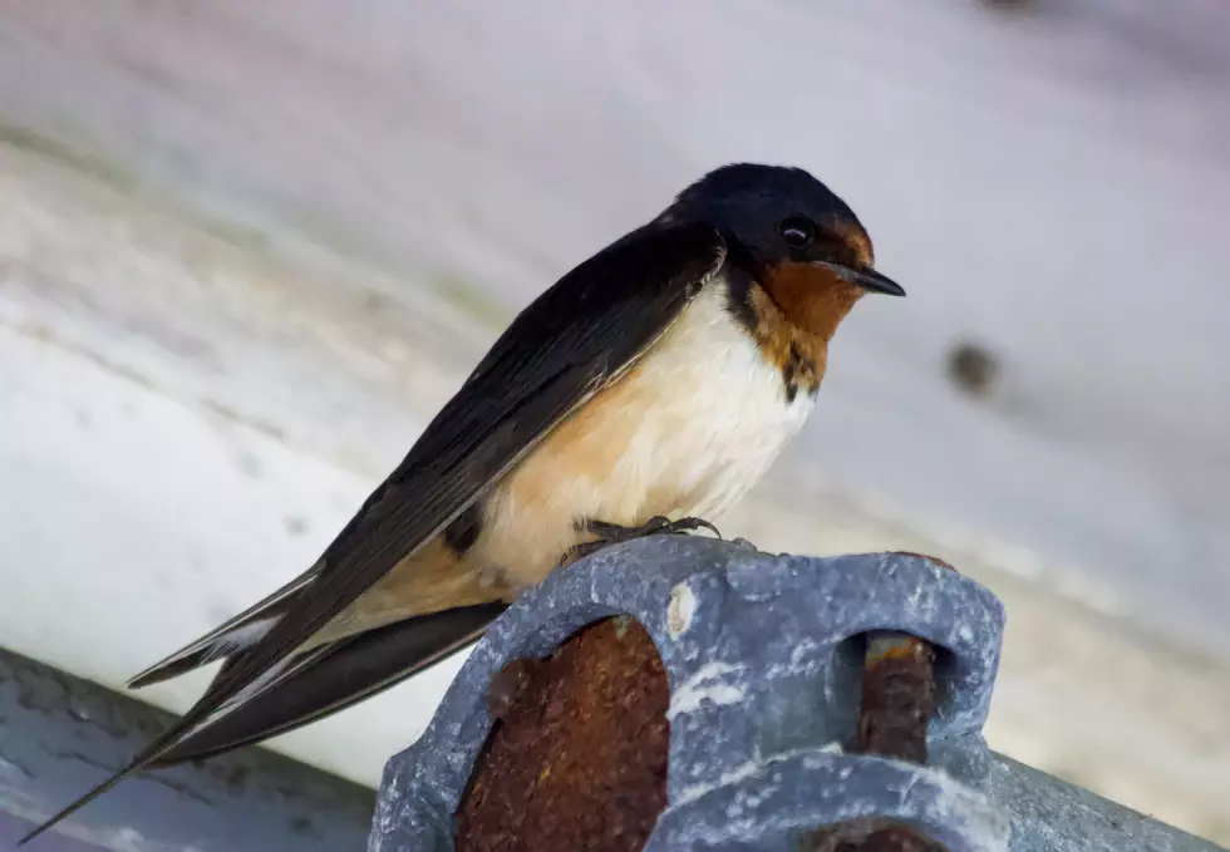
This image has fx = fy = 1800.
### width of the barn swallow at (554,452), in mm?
The estimated width of the barn swallow at (554,452) is 38 millimetres.

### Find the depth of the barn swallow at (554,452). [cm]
The barn swallow at (554,452) has a depth from the camera of 30.1 centimetres.

